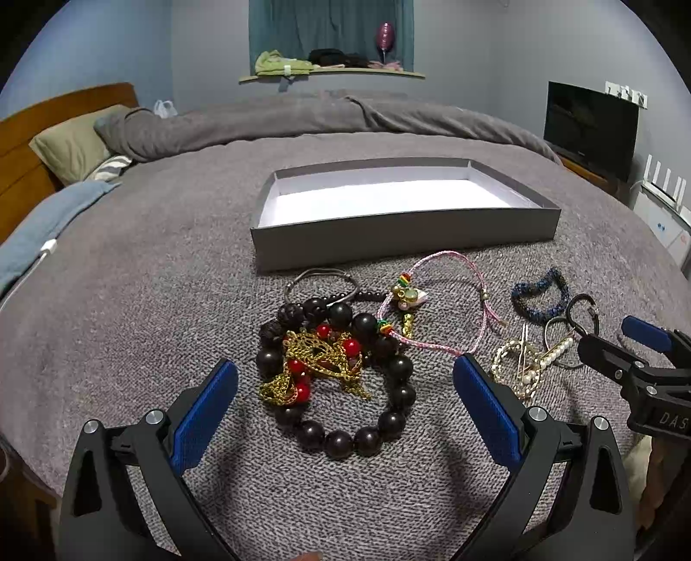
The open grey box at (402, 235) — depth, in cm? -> 18.6
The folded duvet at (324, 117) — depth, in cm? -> 71.8
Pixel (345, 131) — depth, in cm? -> 73.0
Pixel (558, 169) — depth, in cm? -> 53.8
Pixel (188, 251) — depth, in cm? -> 22.8
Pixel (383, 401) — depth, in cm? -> 13.1
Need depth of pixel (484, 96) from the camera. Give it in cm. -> 184.7
